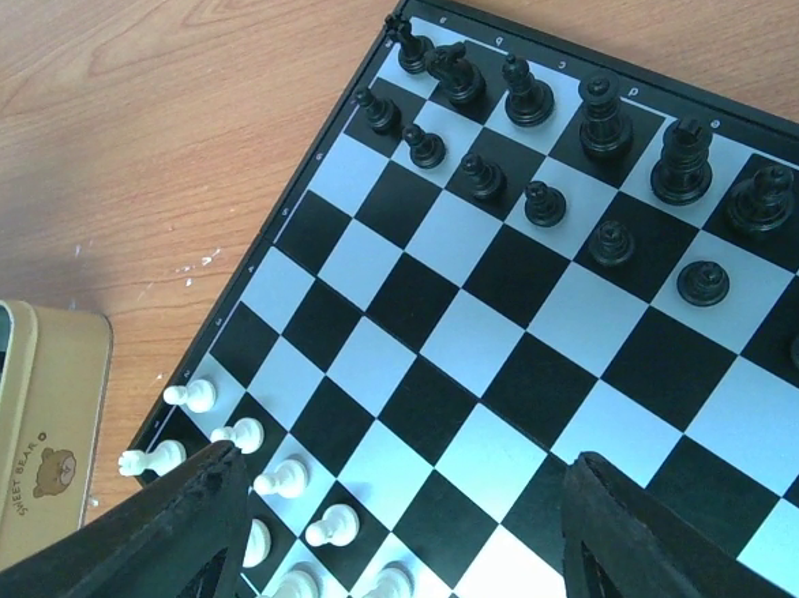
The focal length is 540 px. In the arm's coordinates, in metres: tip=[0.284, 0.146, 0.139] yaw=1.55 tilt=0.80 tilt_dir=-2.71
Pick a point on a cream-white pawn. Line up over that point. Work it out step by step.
Cream-white pawn: pixel (338, 527)
Going straight down, the gripper lands at: (538, 435)
Error right in the picture ≈ -0.077 m
Error up in the picture ≈ -0.037 m
Picture right, in the arm's axes = (cos(yaw), sin(yaw)) = (cos(1.55), sin(1.55)) = (0.021, 1.000)
Picture up, in the arm's axes = (-sin(yaw), cos(yaw)) = (-1.000, 0.021)
Move = error right × picture right + error up × picture up = -0.077 × (0.021, 1.000) + (-0.037) × (-1.000, 0.021) = (0.035, -0.078) m
Target = tip + move = (0.284, 0.146) + (0.035, -0.078) = (0.319, 0.068) m
Length of the move = √(0.035² + (-0.078)²) = 0.085 m
Lined up before the move (within 0.02 m)? 0.085 ≥ 0.02, so no
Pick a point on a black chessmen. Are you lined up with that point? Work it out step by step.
Black chessmen: pixel (681, 173)
Going straight down, the gripper lands at: (538, 435)
Error right in the picture ≈ 0.055 m
Error up in the picture ≈ 0.084 m
Picture right, in the arm's axes = (cos(yaw), sin(yaw)) = (cos(1.55), sin(1.55)) = (0.021, 1.000)
Picture up, in the arm's axes = (-sin(yaw), cos(yaw)) = (-1.000, 0.021)
Move = error right × picture right + error up × picture up = 0.055 × (0.021, 1.000) + 0.084 × (-1.000, 0.021) = (-0.083, 0.057) m
Target = tip + move = (0.284, 0.146) + (-0.083, 0.057) = (0.201, 0.203) m
Length of the move = √((-0.083)² + 0.057²) = 0.101 m
Lined up (within 0.02 m)? 0.101 ≥ 0.02, so no
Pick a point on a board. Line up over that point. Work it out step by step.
Board: pixel (423, 343)
Going straight down, the gripper lands at: (538, 435)
Error right in the picture ≈ -0.045 m
Error up in the picture ≈ 0.035 m
Picture right, in the arm's axes = (cos(yaw), sin(yaw)) = (cos(1.55), sin(1.55)) = (0.021, 1.000)
Picture up, in the arm's axes = (-sin(yaw), cos(yaw)) = (-1.000, 0.021)
Move = error right × picture right + error up × picture up = -0.045 × (0.021, 1.000) + 0.035 × (-1.000, 0.021) = (-0.036, -0.044) m
Target = tip + move = (0.284, 0.146) + (-0.036, -0.044) = (0.248, 0.102) m
Length of the move = √((-0.036)² + (-0.044)²) = 0.057 m
Lined up before the move (within 0.02 m)? 0.057 ≥ 0.02, so no
